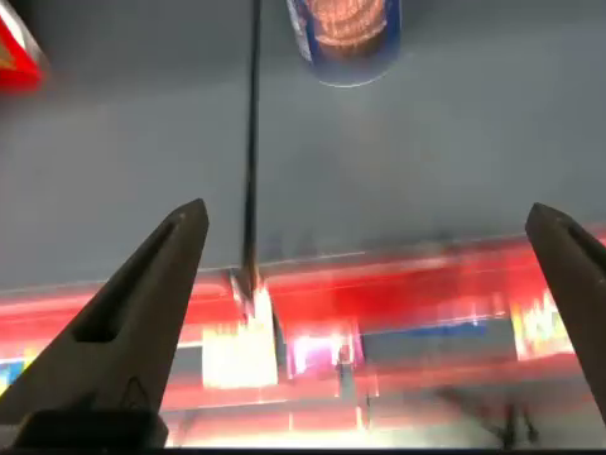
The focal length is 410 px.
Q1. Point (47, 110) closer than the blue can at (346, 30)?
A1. no

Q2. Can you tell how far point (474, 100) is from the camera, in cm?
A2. about 21.5 cm

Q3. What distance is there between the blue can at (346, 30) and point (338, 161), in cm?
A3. about 6.6 cm

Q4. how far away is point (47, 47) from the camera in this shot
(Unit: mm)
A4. about 323 mm

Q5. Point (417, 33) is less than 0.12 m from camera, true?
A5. no

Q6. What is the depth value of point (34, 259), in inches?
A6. about 9.4 in

